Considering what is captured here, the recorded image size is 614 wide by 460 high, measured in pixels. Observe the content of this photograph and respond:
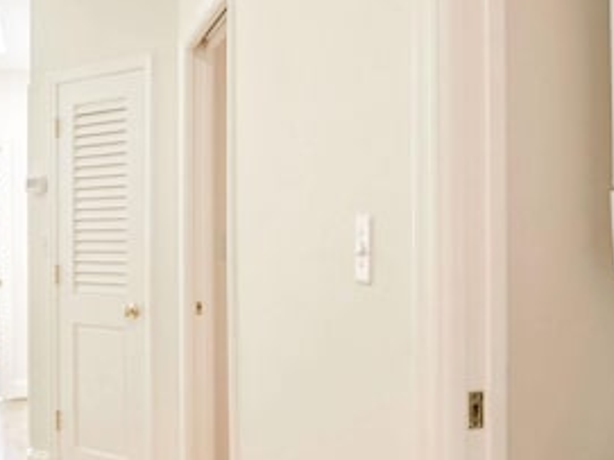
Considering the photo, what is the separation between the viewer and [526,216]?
1.16m

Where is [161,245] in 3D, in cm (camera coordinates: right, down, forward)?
(-63, 7, 360)

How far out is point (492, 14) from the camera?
112 centimetres

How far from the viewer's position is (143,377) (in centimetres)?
362

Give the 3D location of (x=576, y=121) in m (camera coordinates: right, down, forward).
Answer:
(0.43, -0.17, 1.19)

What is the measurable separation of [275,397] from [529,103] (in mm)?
1131

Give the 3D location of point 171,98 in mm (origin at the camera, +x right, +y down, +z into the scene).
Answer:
(-592, -587, 3603)

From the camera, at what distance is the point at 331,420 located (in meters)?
1.61

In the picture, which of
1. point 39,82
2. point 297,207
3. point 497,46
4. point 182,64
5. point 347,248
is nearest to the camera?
point 497,46

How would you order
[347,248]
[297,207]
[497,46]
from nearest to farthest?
[497,46], [347,248], [297,207]

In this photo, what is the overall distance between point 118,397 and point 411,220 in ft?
9.22

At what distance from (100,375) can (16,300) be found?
2.82 m

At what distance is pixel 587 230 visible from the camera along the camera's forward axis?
1189 millimetres

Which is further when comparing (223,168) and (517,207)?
(223,168)

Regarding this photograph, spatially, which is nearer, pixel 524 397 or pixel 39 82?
pixel 524 397

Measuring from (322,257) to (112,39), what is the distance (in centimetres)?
252

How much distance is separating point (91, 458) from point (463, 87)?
323 cm

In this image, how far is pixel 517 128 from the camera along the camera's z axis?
3.80ft

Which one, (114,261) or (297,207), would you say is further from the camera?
(114,261)

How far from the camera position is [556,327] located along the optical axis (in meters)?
1.17

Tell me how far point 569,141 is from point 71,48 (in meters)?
3.27

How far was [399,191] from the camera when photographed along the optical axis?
1289 millimetres

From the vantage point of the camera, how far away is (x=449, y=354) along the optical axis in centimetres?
111
